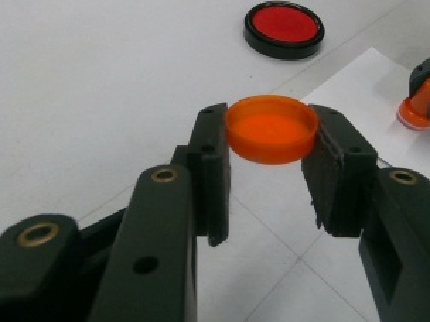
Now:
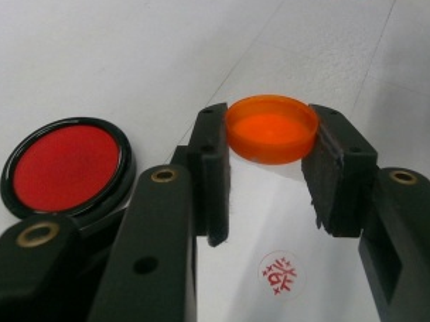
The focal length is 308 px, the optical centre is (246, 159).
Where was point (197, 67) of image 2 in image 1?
[362, 4]
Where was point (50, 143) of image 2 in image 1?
[273, 11]
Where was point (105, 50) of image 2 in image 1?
out of view
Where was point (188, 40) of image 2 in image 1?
out of view
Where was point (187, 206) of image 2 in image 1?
on the gripper
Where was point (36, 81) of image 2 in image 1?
out of view
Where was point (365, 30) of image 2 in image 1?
out of view
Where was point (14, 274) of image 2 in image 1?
on the gripper
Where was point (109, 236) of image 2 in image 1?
on the gripper
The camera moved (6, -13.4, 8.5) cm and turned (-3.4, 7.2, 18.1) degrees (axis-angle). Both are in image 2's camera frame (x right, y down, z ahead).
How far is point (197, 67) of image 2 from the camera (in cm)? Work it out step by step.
Same point in image 1: (362, 4)
Lens distortion: small
With the camera's turn undone = (362, 4) rotated by (3.4, -7.2, -18.1) degrees = (267, -37)
Parallax in y = -37 - 67 = -104 px
Pixels from centre = -37 - 159 = -196 px
Depth = (focal length · move down - pixels from centre · move ahead) / parallax = (308 · (-13.4) - (-196) · 8.5) / (-104) = (-4127.2 - (-1666)) / (-104) = -2461.2 / (-104) = 23.7 cm
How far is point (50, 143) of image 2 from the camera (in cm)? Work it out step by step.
Same point in image 1: (273, 11)
Lens distortion: small
With the camera's turn undone = (273, 11) rotated by (3.4, -7.2, -18.1) degrees = (183, -8)
Parallax in y = -8 - 143 = -151 px
Pixels from centre = -8 - 159 = -167 px
Depth = (focal length · move down - pixels from centre · move ahead) / parallax = (308 · (-13.4) - (-167) · 8.5) / (-151) = (-4127.2 - (-1419.5)) / (-151) = -2707.7 / (-151) = 17.9 cm
